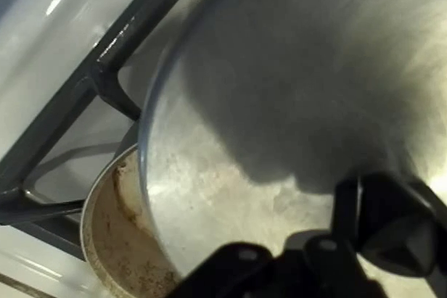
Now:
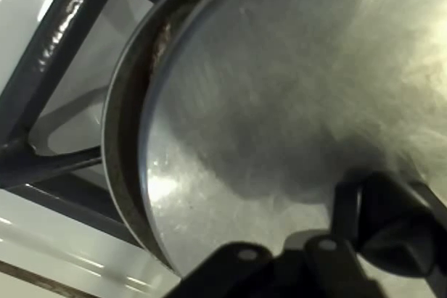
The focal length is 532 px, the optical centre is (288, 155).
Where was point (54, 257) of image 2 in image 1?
[30, 268]
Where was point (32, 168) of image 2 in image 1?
[26, 211]
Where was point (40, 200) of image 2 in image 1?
[29, 231]
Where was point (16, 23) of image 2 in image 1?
[24, 110]
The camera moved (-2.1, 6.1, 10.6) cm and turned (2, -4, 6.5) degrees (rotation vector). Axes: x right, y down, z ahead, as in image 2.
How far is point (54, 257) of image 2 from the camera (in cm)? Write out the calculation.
Match in image 1: (30, 268)
Lens distortion: small
Without the rotation = (30, 268) rotated by (-2, 4, -6.5) degrees = (87, 310)
Parallax in y = 310 - 257 = 53 px
Pixels from centre = 310 - 155 = 155 px
Depth = (focal length * move down - pixels from centre * move ahead) / parallax = (532 * 6.1 - 155 * 10.6) / 53 = (3245.2 - 1643) / 53 = 1602.2 / 53 = 30.2 cm
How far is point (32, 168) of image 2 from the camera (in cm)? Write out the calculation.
Match in image 1: (26, 211)
Lens distortion: small
Without the rotation = (26, 211) rotated by (-2, 4, -6.5) degrees = (78, 254)
Parallax in y = 254 - 168 = 86 px
Pixels from centre = 254 - 155 = 99 px
Depth = (focal length * move down - pixels from centre * move ahead) / parallax = (532 * 6.1 - 99 * 10.6) / 86 = (3245.2 - 1049.4) / 86 = 2195.8 / 86 = 25.5 cm
